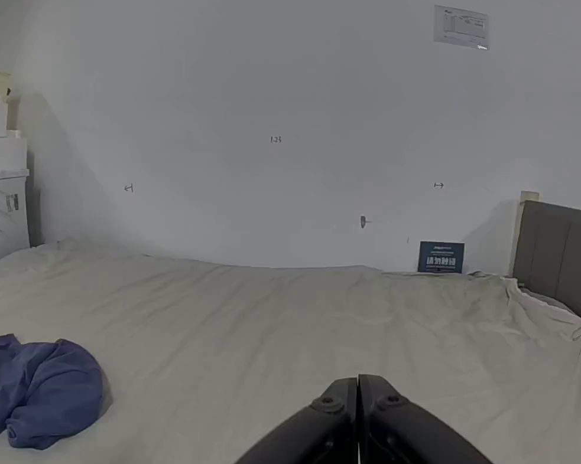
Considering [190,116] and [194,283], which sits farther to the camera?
[190,116]

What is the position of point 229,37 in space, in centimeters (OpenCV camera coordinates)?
(-26.8, -74.7, 117.1)

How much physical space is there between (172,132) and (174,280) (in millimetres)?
607

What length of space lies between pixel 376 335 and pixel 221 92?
102.7 centimetres

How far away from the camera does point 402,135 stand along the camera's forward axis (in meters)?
1.122

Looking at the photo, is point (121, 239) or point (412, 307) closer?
point (412, 307)

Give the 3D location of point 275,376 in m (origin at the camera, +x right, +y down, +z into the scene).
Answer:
(-0.033, 0.248, 0.552)

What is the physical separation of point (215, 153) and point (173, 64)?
0.428 m

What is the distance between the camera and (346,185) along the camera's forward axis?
3.900 feet

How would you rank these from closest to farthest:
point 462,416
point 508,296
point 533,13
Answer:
point 462,416
point 508,296
point 533,13

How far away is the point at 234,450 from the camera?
0.384 metres

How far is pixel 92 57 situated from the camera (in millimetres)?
1293

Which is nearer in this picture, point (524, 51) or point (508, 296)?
point (508, 296)

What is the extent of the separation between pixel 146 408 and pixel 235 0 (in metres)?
1.361

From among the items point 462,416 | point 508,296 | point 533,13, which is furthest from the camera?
point 533,13

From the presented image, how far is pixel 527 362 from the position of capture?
1.649ft

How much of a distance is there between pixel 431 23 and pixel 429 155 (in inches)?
20.40

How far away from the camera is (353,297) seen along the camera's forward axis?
2.981 feet

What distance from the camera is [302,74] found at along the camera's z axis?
114.8 cm

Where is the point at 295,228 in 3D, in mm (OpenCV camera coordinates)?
(17, -14, 1248)

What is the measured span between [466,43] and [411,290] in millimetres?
938

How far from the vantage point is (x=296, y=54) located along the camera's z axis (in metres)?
1.139

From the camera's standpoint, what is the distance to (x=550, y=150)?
101.0 cm
